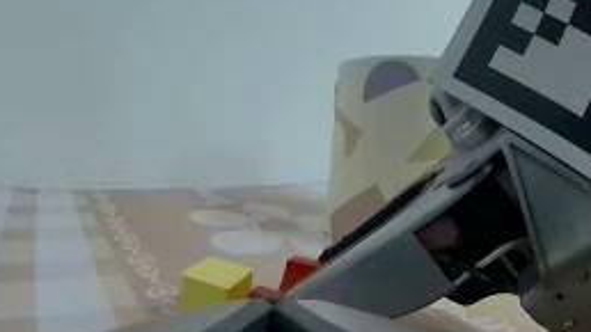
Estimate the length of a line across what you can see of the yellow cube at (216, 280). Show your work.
Real size ≈ 3.8 cm
Edge pixels: (180, 288), (250, 273)
Size in the image = √((250 − 180)² + (288 − 273)²) = 72 px
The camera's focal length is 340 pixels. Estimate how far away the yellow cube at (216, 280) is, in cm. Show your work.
Depth = focal length × real size / size in the image = 340 × 3.8 / 72 = 17.9 cm
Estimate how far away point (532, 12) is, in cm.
9.5
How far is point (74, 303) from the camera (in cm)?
17.2
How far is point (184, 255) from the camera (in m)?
0.27
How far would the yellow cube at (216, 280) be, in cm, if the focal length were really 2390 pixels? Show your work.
Depth = focal length × real size / size in the image = 2390 × 3.8 / 72 = 126.1 cm
